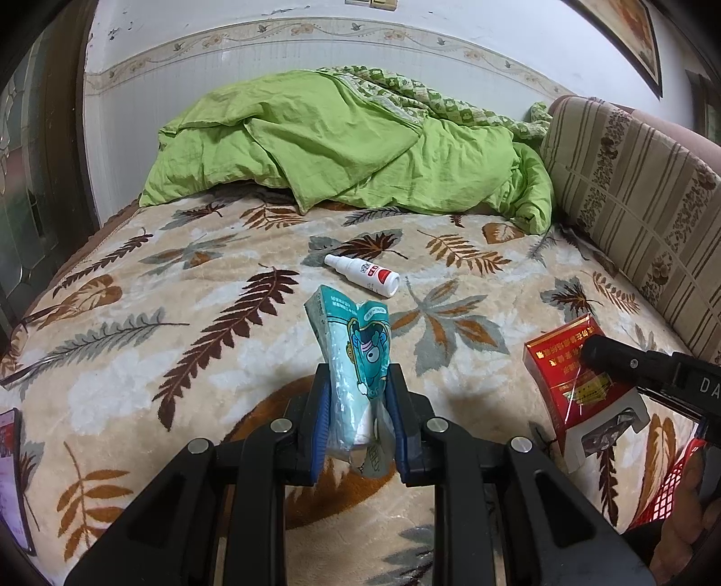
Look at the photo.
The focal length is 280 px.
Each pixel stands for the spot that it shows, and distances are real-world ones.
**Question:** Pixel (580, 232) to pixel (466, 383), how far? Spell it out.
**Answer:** seven hundred eight millimetres

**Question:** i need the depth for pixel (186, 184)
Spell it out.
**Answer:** five hundred eight millimetres

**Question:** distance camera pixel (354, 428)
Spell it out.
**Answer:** ninety-six millimetres

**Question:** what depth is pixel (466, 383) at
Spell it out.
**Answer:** two hundred twenty-six millimetres

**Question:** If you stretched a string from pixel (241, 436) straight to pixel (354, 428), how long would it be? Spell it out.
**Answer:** one hundred sixteen millimetres

